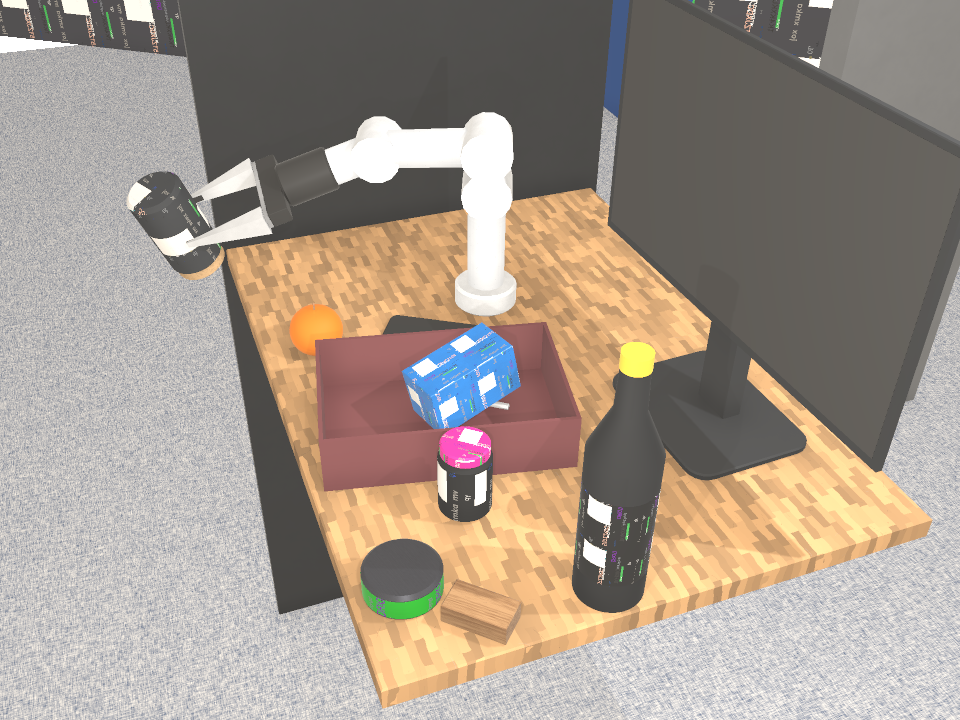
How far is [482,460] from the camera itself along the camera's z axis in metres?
1.07

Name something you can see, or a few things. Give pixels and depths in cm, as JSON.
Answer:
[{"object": "jar", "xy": [174, 224], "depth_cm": 136.8}, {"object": "box", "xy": [462, 378], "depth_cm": 118.9}]

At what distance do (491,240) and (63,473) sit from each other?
1560mm

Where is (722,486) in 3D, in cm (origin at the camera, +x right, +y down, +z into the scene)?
(28.4, 14.8, 117.0)

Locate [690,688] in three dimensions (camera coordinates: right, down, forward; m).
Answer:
(0.418, 0.653, 1.986)

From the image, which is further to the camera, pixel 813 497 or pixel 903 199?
pixel 813 497

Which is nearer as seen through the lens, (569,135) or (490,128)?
(490,128)

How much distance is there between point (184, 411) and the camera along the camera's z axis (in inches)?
104.91

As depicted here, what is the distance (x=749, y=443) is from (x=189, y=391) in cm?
188.7

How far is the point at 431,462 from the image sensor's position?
3.789 feet

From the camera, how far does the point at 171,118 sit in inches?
166.64

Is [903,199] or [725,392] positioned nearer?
[903,199]

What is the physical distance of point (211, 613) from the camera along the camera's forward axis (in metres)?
2.12

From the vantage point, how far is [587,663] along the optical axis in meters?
2.03

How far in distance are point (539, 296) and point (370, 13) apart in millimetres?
485

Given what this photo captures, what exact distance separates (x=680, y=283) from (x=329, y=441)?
481 mm

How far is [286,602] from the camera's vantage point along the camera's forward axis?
6.919 ft

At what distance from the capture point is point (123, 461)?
250.4cm
